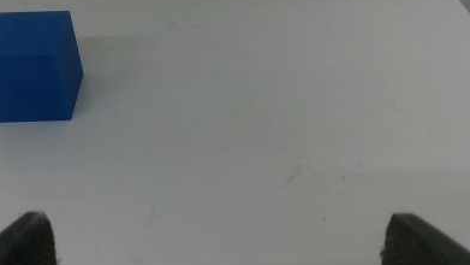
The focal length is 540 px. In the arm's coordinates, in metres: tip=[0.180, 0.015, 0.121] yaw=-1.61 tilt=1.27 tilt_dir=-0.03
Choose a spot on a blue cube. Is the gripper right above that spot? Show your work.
Blue cube: at (24, 59)
Where the gripper would land: below the image
Error right in the image ≈ -0.108 m
Error up in the image ≈ 0.191 m
Image right, in the arm's axes = (cos(yaw), sin(yaw)) = (cos(-1.61), sin(-1.61)) = (-0.039, -0.999)
Image up, in the arm's axes = (-sin(yaw), cos(yaw)) = (0.999, -0.039)
Move = error right × image right + error up × image up = -0.108 × (-0.039, -0.999) + 0.191 × (0.999, -0.039) = (0.195, 0.100) m
Target = tip + move = (0.180, 0.015) + (0.195, 0.100) = (0.375, 0.115) m
Length of the move = √(0.195² + 0.100²) = 0.219 m
Lined up (within 0.02 m)? 0.219 ≥ 0.02, so no
